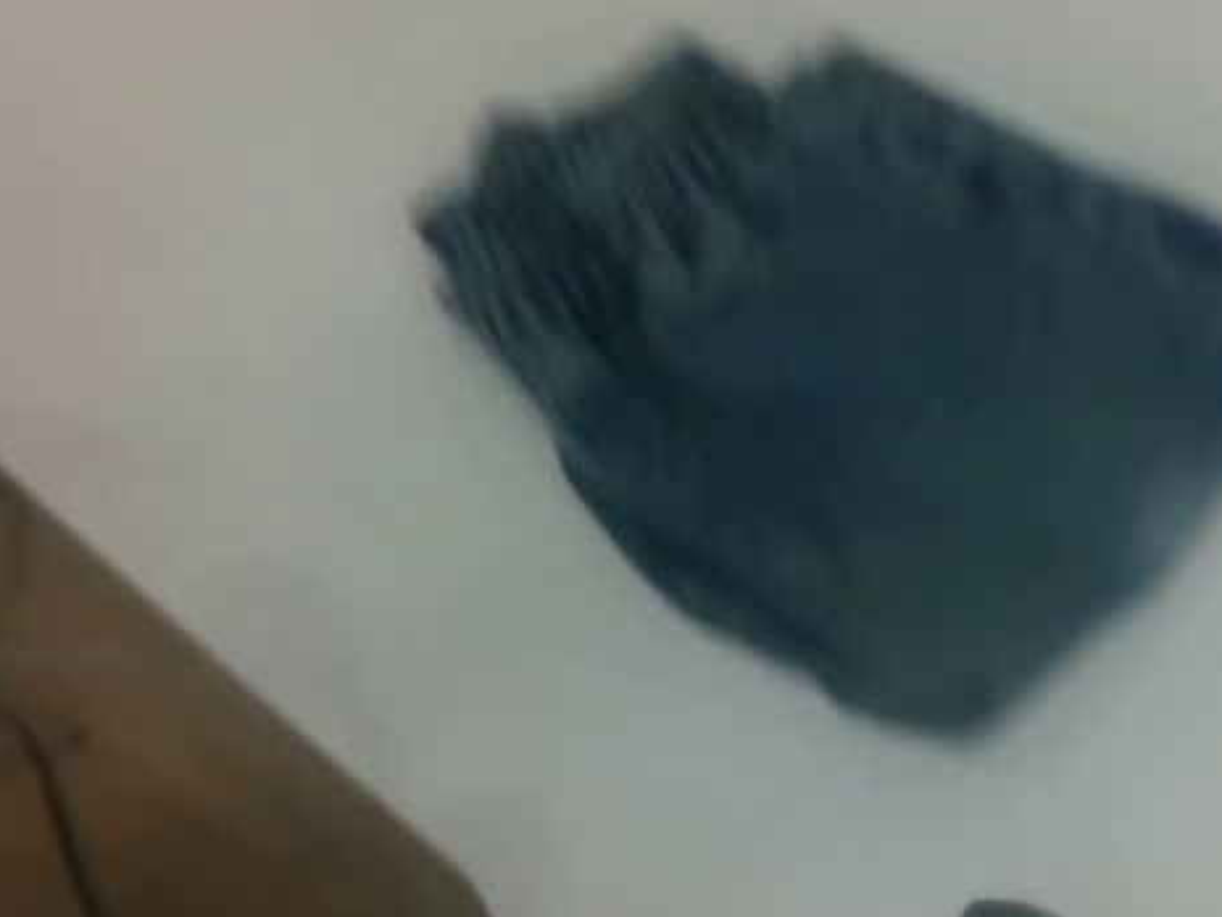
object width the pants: 30.0 centimeters.
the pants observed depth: 57.6 centimeters.
